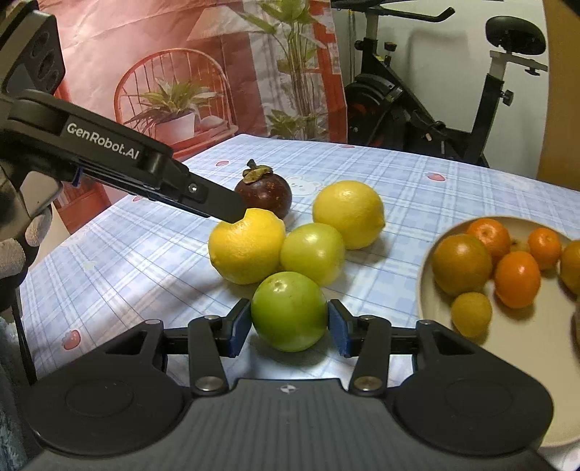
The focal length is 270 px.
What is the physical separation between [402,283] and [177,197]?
0.16m

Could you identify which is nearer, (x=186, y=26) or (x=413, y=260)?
(x=413, y=260)

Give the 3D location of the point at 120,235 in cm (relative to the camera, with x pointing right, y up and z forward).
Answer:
(-22.6, 0.3, 31.8)

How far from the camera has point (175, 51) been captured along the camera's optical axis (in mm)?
681

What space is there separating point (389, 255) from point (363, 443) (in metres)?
0.19

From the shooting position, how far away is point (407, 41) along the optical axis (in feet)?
3.21

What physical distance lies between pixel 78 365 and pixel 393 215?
26.8cm

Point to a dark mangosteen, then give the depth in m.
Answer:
[266,196], 0.240 m

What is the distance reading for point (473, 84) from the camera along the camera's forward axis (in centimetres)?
81.3

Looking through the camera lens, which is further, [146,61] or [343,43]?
[343,43]

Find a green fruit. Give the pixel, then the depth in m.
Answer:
(289,312), 0.119 m

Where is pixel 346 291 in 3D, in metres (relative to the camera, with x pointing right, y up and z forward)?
(0.044, -0.039, 0.191)

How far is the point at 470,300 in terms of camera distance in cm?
12.9

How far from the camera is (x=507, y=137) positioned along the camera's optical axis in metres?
0.79

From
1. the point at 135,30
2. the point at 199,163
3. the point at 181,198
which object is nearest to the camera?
the point at 181,198

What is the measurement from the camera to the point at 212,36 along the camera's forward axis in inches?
27.93

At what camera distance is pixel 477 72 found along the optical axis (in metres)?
0.76

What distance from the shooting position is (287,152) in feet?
1.49

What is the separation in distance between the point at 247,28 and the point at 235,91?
25.7 cm
